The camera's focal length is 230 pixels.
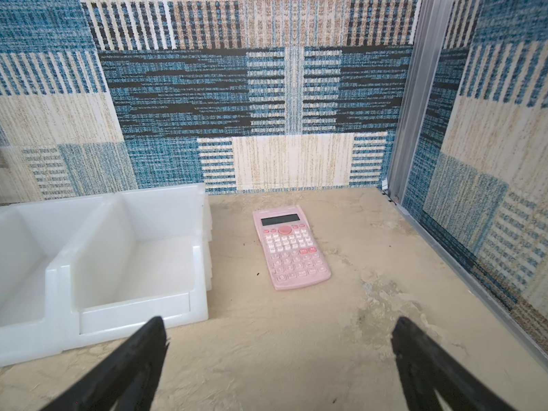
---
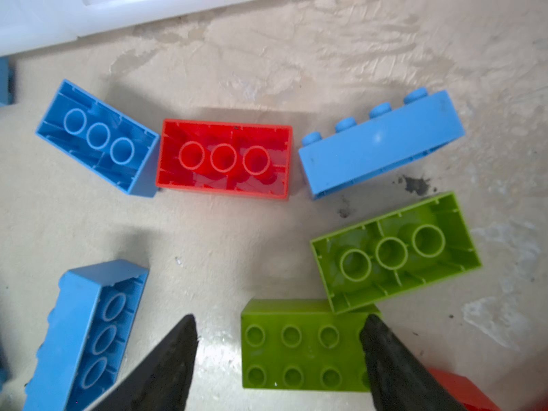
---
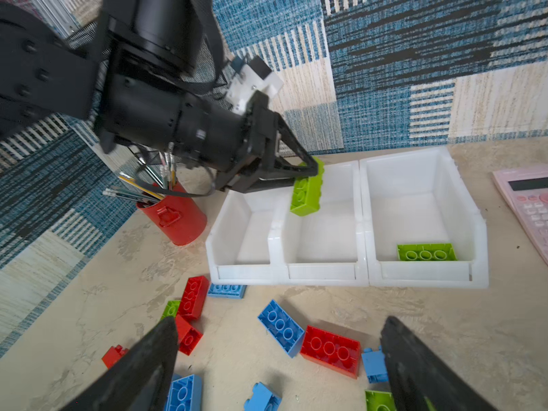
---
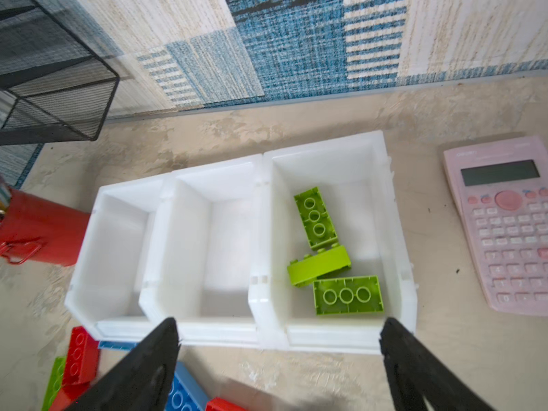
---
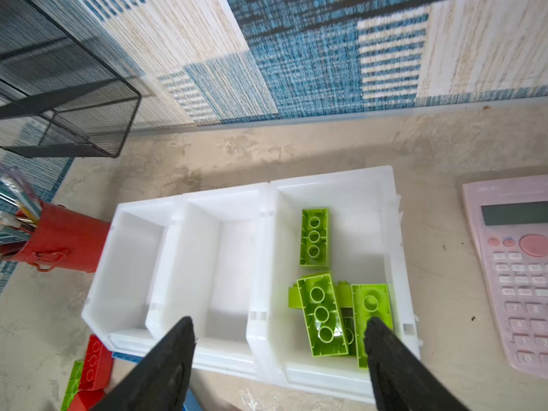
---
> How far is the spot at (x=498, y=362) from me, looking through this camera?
19 cm.
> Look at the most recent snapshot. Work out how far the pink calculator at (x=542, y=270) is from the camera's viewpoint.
19 cm.
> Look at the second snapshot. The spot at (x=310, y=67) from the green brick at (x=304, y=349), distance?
14 cm.
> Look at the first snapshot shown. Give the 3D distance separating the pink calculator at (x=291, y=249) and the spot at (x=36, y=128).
53 cm.
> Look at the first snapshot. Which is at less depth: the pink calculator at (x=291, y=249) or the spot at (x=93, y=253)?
The spot at (x=93, y=253).
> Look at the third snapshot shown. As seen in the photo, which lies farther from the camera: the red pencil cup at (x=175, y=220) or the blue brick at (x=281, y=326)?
The red pencil cup.
